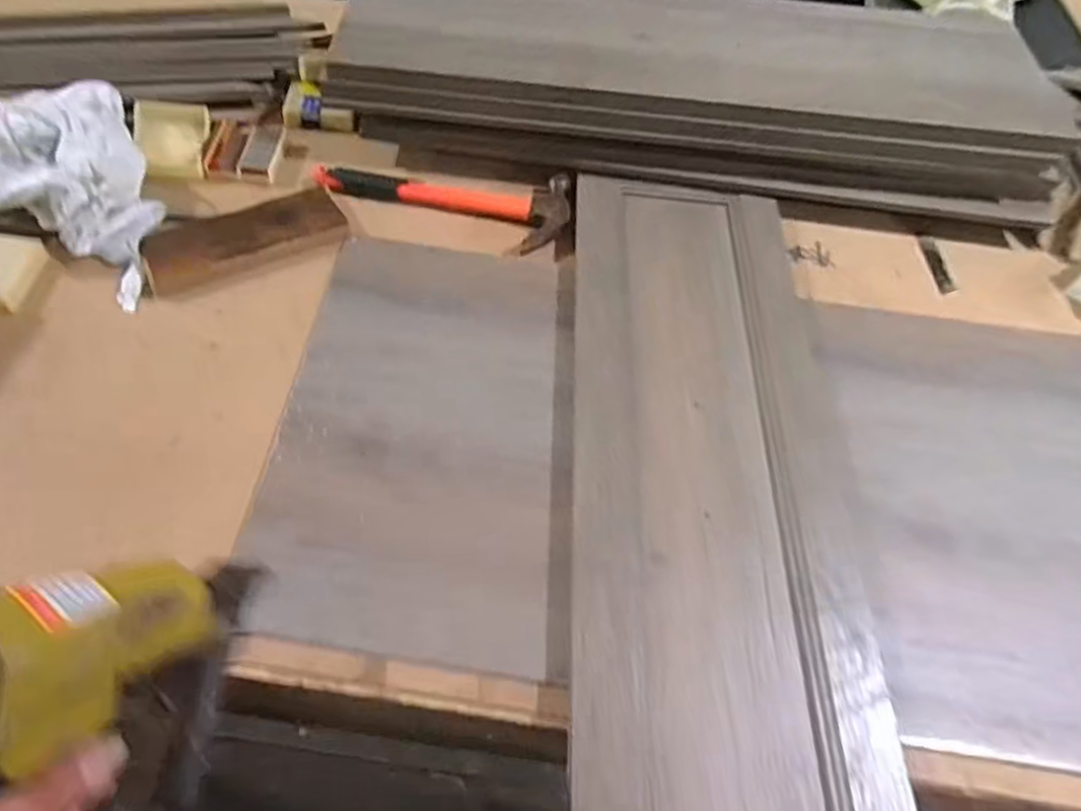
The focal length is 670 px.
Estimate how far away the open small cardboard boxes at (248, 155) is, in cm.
68.3
